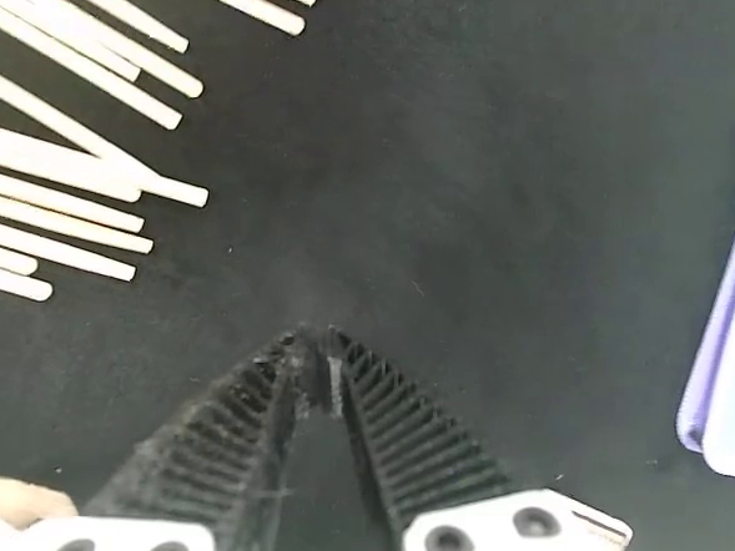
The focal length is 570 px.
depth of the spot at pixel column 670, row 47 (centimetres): 27.9
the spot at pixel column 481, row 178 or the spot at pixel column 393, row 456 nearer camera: spot at pixel column 393, row 456
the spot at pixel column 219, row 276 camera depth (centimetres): 22.3
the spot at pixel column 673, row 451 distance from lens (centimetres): 32.2
